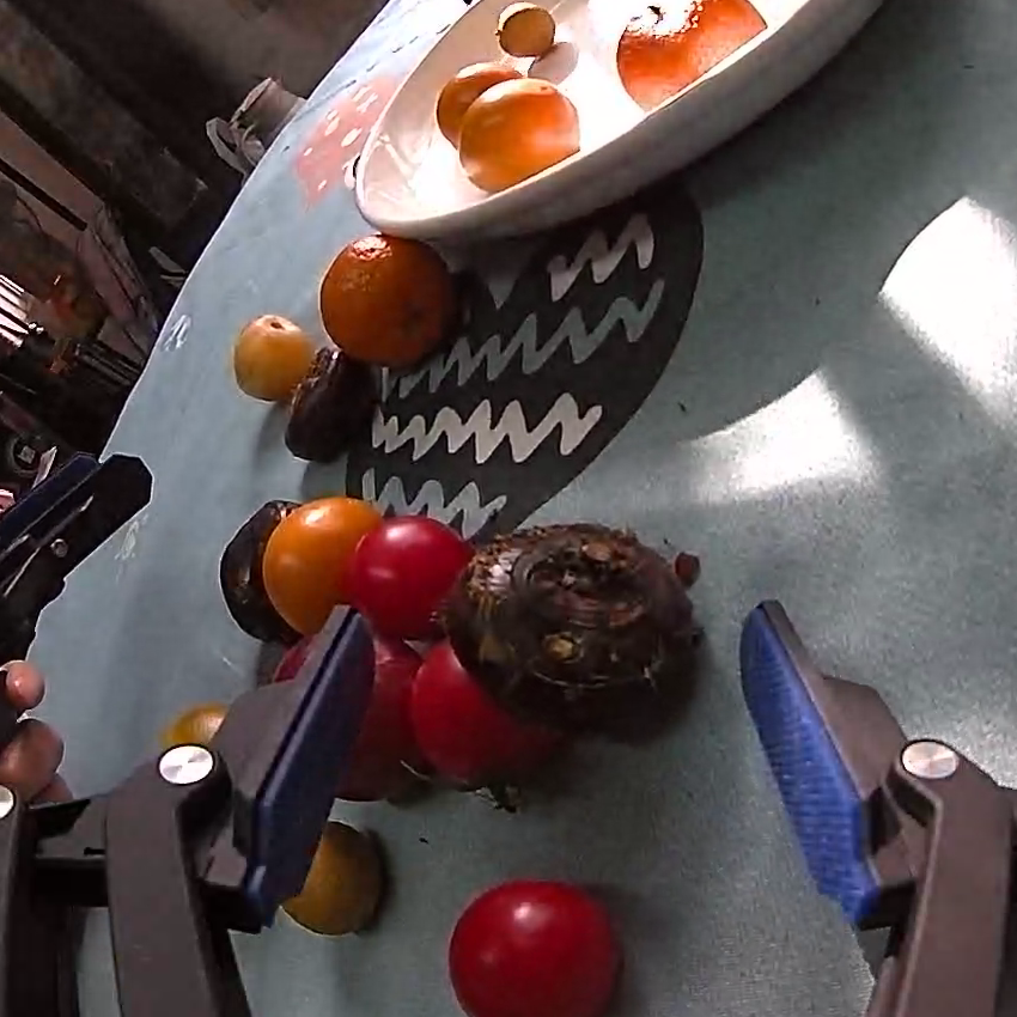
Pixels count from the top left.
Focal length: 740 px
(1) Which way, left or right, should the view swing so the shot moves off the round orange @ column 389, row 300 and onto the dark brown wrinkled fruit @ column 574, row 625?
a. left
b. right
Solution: b.
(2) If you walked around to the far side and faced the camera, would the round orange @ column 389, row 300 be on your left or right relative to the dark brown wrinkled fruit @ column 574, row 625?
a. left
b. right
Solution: b.
